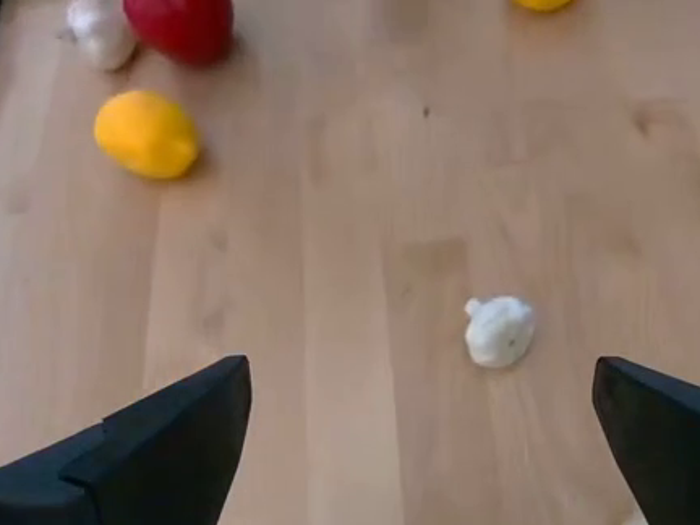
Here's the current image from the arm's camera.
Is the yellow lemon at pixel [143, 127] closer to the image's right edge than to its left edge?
No
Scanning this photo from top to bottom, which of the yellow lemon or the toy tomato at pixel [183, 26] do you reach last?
The yellow lemon
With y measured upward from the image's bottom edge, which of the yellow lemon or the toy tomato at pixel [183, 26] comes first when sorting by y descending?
The toy tomato
